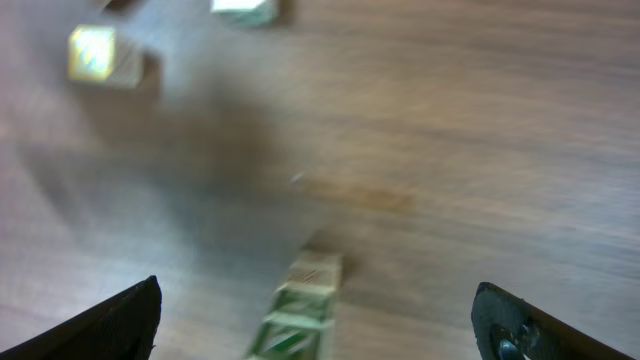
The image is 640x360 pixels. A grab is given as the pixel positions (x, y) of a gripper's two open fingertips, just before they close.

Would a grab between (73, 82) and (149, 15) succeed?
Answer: Yes

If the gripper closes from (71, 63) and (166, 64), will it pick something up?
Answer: Yes

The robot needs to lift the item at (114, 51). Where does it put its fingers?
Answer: [[112, 27], [113, 98]]

